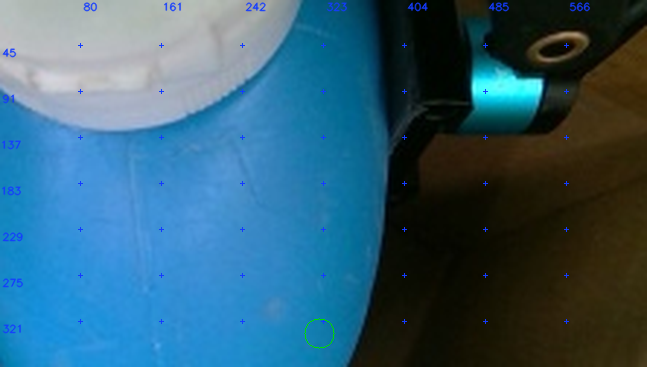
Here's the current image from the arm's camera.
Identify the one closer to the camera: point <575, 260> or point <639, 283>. point <639, 283>
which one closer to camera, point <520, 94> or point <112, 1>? point <112, 1>
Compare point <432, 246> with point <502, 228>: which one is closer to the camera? point <502, 228>
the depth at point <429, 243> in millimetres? 233
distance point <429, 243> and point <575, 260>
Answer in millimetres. 95
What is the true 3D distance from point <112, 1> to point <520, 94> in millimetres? 57
